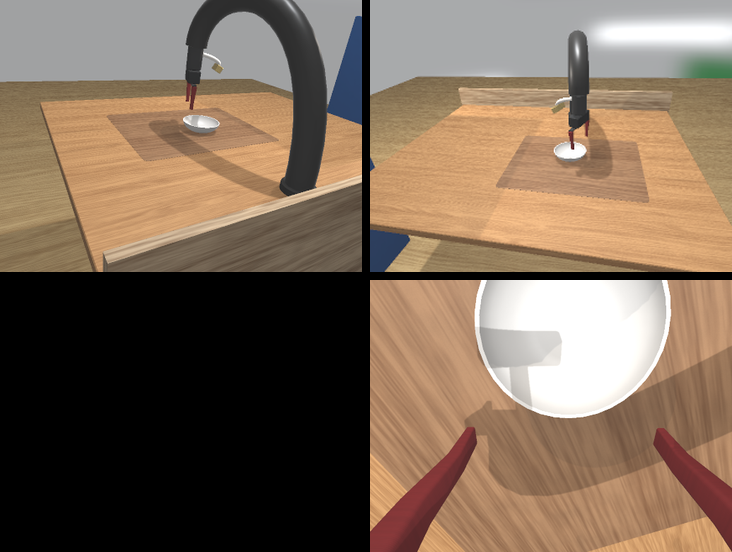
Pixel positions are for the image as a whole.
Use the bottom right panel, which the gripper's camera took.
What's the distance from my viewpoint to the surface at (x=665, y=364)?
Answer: About 22.4 centimetres.
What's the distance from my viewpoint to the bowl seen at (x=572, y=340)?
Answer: About 20.7 centimetres.
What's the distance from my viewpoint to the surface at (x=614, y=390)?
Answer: About 20.7 centimetres.
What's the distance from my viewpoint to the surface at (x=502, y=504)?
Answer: About 29.8 centimetres.
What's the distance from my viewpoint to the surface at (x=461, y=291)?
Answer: About 19.1 centimetres.
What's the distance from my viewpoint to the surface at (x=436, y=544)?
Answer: About 32.9 centimetres.
